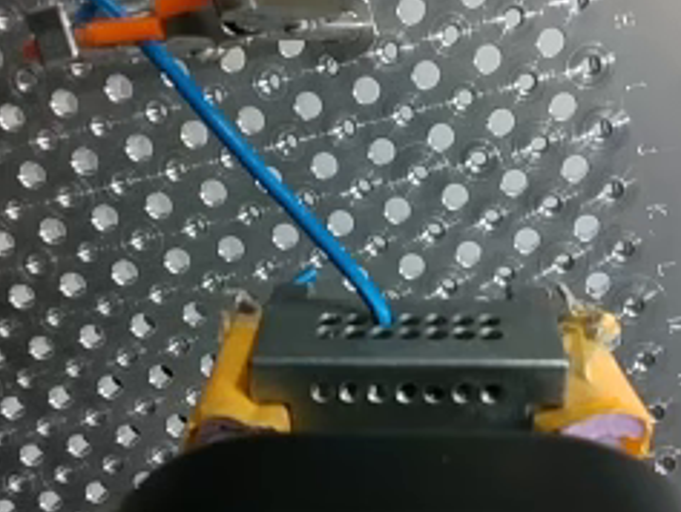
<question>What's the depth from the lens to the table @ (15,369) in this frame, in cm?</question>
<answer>33.1 centimeters</answer>
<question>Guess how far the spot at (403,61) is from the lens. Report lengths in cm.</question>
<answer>27.9 centimeters</answer>
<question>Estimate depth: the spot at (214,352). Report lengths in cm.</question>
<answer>31.7 centimeters</answer>
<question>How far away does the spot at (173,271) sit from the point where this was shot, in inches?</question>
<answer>12.2 inches</answer>
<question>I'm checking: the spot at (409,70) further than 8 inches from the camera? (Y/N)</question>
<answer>Y</answer>
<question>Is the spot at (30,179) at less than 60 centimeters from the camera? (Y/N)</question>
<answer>Y</answer>
